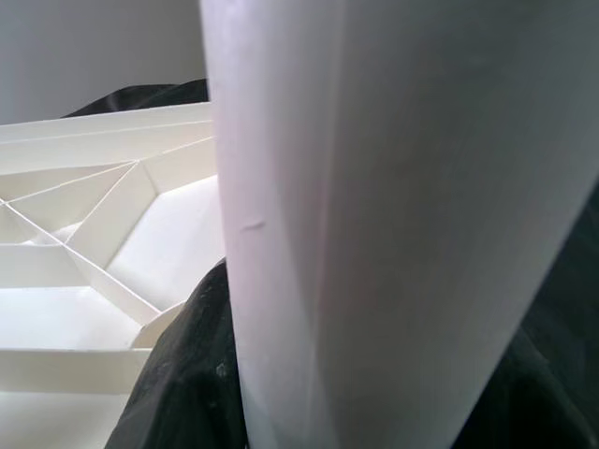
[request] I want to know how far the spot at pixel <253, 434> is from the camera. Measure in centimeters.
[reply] 6.3 cm.
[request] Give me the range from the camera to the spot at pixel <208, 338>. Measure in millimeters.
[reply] 62 mm.
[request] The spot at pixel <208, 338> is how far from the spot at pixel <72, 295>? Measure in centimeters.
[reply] 24.5 cm.
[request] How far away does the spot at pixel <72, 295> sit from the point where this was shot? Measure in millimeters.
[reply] 259 mm.
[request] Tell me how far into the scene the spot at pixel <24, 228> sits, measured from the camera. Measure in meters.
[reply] 0.293 m.
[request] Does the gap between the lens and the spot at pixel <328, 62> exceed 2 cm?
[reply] Yep.
